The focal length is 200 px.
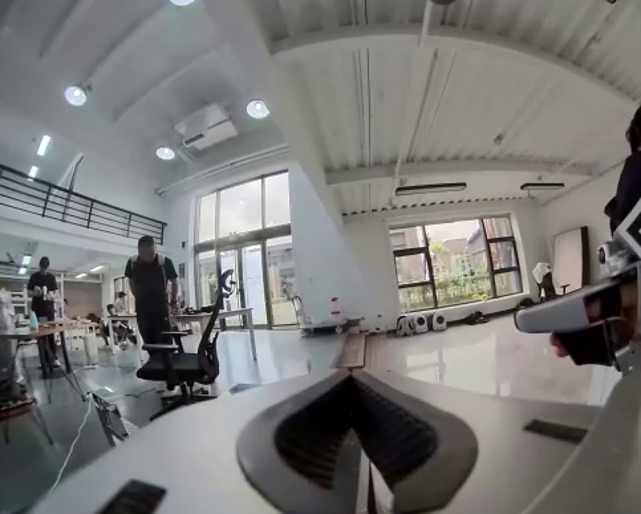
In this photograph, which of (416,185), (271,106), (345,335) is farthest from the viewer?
(345,335)

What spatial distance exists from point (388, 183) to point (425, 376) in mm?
2733

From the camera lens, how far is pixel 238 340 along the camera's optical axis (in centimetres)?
346.9

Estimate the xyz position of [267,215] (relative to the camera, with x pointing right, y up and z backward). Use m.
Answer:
(-1.308, 1.020, -4.867)

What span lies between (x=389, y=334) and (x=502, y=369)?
7.636ft

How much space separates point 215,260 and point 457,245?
5908 mm

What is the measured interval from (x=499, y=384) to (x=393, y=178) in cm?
257.3

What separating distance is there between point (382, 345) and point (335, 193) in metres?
2.60

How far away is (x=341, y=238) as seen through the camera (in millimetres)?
4233

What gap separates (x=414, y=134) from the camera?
73.36 inches

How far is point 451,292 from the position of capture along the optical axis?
3.84m

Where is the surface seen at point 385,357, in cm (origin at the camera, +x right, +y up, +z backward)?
(85.7, -134.6, -238.1)

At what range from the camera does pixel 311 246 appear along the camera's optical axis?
4.32m

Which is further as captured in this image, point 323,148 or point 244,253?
point 244,253

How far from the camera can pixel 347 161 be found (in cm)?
235.4

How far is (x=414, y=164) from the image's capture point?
234.1 centimetres

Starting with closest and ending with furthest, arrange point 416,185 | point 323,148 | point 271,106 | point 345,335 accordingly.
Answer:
point 271,106 → point 323,148 → point 416,185 → point 345,335

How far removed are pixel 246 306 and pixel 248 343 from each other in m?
1.53

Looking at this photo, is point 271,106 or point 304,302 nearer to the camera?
point 271,106

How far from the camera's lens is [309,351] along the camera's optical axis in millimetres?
2610

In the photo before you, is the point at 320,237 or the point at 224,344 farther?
the point at 320,237

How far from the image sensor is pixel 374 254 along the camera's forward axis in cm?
407.5

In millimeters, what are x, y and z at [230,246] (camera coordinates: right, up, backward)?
(-2297, 289, -4924)
